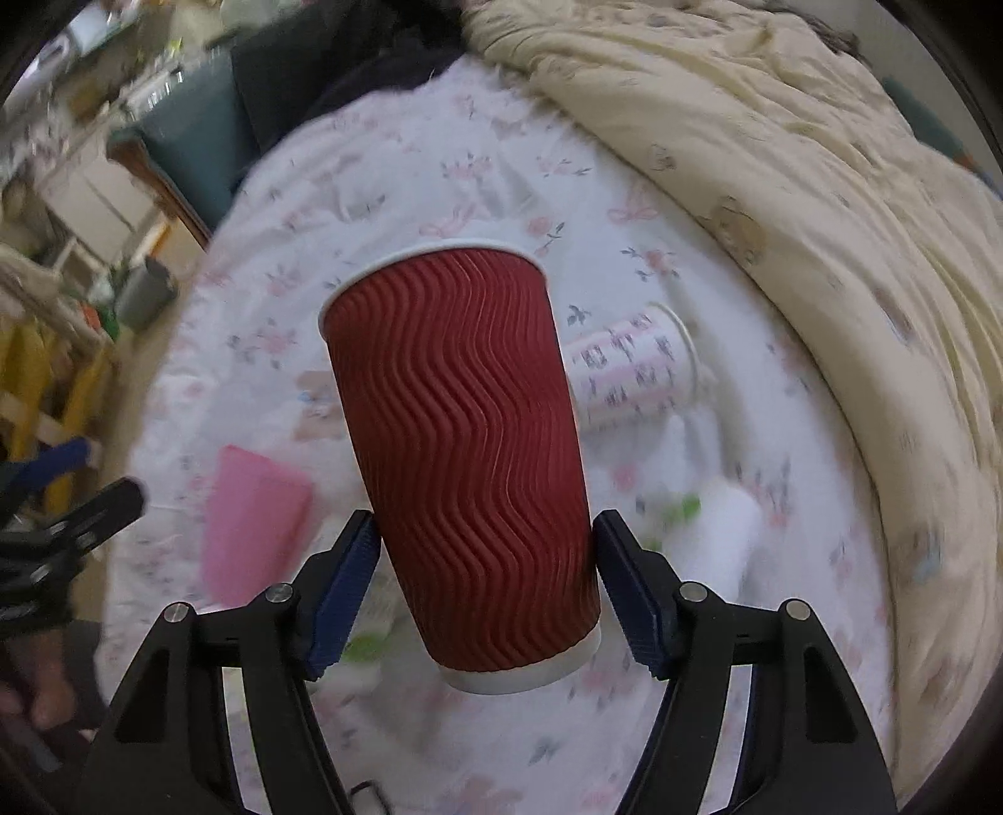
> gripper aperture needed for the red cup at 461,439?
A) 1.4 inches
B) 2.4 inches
B) 2.4 inches
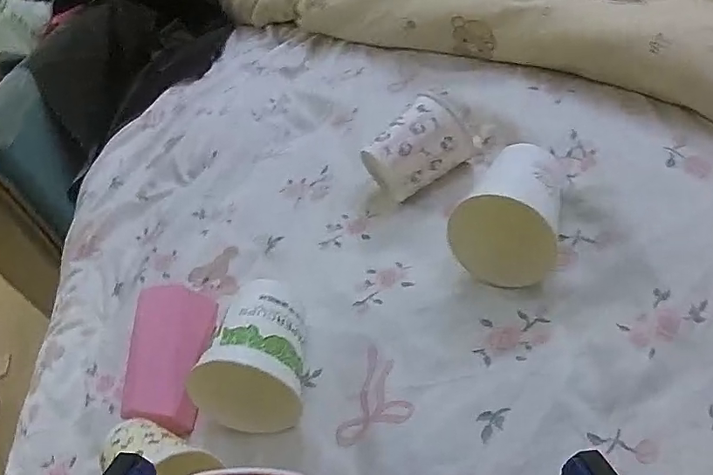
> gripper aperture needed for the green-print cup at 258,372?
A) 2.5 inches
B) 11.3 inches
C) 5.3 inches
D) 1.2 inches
A) 2.5 inches
